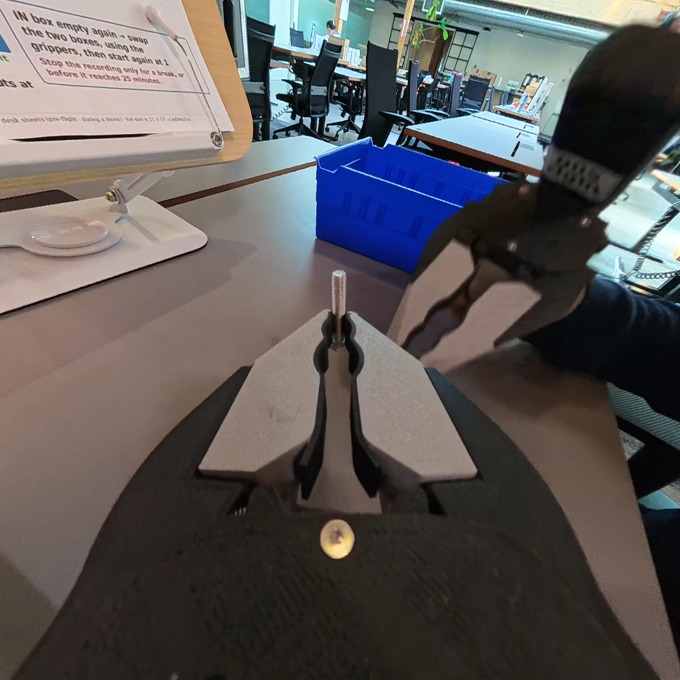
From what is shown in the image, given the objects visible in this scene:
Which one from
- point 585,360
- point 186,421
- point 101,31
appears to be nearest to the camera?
point 186,421

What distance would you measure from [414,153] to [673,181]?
11.067ft

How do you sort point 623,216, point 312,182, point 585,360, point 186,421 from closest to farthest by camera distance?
point 186,421 < point 585,360 < point 312,182 < point 623,216

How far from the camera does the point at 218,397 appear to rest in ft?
0.27

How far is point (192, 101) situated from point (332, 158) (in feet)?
0.58

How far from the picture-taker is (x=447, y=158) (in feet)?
5.75

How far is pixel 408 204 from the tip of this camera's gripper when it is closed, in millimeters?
241

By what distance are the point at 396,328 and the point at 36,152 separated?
0.24m

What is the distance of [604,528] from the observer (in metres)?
0.20

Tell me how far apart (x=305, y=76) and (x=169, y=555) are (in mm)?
4556

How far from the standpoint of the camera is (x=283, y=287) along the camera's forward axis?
0.32 meters

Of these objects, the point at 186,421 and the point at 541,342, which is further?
the point at 541,342

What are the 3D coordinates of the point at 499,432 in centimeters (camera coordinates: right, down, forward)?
(4.1, 2.4, 7.3)

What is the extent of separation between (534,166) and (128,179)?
1866 mm

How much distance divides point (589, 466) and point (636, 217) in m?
5.60

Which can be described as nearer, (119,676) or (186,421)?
(119,676)

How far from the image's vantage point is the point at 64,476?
0.16m

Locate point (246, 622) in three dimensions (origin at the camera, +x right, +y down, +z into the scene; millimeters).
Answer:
(-13, 41, 41)

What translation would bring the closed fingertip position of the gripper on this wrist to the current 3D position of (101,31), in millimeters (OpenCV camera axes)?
(-168, -204, 50)

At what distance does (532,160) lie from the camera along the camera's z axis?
5.209 ft

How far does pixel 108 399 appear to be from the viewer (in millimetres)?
196

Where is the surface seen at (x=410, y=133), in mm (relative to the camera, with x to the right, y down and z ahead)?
(398, -1170, 1615)

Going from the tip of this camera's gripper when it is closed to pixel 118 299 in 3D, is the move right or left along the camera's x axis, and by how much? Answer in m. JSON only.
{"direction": "left", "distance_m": 0.203}

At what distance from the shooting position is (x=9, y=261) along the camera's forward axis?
0.865 ft

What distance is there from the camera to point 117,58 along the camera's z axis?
21.0 cm

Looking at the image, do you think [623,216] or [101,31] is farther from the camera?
[623,216]

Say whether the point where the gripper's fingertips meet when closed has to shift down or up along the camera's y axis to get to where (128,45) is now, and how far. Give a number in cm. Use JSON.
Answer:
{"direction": "up", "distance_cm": 20.7}
